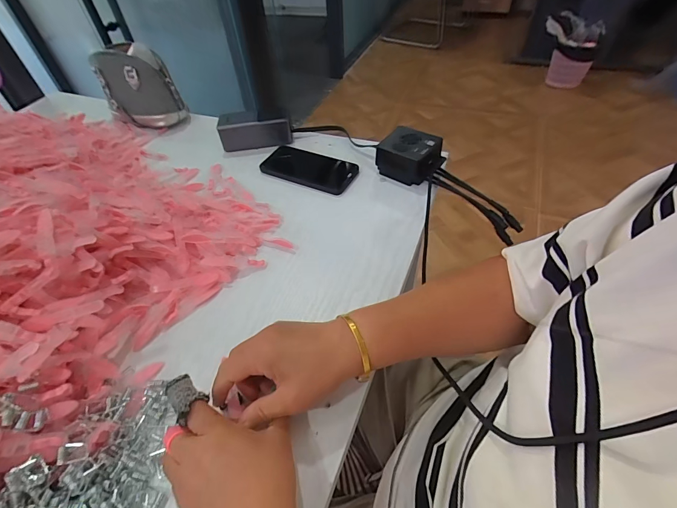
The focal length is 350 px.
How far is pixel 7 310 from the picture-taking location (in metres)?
0.32

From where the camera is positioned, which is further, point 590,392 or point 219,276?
point 219,276

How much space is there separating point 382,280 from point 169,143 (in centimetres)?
53.2

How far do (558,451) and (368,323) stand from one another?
153mm

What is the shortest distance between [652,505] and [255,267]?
0.39 metres

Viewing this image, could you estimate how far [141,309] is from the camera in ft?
1.30

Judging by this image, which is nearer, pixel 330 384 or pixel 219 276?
pixel 330 384

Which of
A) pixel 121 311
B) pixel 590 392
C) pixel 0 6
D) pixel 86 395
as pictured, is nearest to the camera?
pixel 590 392

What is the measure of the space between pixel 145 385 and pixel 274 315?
0.15 meters

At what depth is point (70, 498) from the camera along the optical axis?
0.27 meters

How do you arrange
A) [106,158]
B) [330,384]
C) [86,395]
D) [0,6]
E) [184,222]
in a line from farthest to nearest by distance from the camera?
1. [0,6]
2. [106,158]
3. [184,222]
4. [86,395]
5. [330,384]

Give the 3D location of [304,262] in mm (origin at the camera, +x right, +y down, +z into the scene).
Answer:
(-45, 11, 449)

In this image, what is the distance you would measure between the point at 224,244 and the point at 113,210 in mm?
141

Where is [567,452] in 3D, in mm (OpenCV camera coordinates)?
(126, 110, 198)

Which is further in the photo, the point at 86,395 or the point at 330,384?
the point at 86,395

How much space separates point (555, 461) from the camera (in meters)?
0.20

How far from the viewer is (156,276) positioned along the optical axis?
42.3 cm

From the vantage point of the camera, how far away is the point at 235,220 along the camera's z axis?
489 mm

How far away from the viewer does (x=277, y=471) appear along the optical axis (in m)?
0.26

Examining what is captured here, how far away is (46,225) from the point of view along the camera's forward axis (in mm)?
358

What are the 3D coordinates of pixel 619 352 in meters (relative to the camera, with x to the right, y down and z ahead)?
(0.162, 0.057, 0.208)

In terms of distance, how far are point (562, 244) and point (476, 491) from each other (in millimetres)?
192

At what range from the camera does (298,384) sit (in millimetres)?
285
